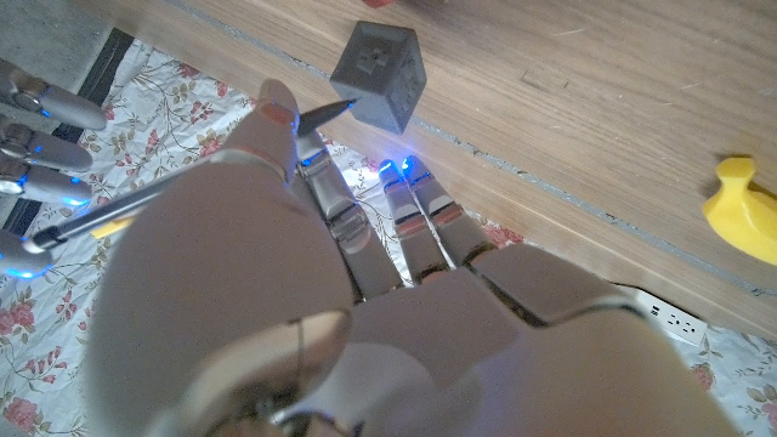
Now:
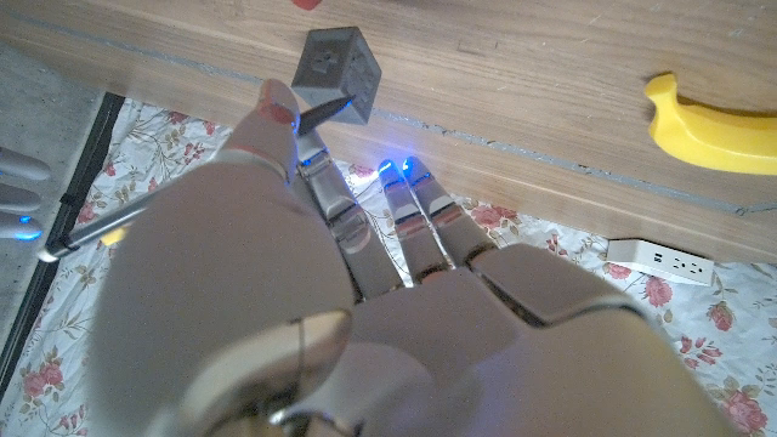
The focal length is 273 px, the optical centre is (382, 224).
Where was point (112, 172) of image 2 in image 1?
[110, 116]
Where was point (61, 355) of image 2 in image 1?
[35, 296]
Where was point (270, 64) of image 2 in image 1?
[303, 44]
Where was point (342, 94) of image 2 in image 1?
[384, 100]
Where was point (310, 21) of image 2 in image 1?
[361, 11]
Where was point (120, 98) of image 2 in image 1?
[129, 38]
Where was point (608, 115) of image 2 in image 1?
[660, 179]
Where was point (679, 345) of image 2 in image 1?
hidden
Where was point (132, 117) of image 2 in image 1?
[140, 60]
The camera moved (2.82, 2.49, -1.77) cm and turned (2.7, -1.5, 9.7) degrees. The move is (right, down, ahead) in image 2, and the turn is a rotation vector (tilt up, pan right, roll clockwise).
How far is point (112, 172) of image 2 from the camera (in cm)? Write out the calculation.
In image 1: (110, 116)
Lens distortion: small, but non-square pixels can throw off triangulation
Depth ≈ 67.1 cm
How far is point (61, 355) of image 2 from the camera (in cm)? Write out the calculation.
In image 1: (35, 296)
Lens distortion: small, but non-square pixels can throw off triangulation
Depth ≈ 63.9 cm
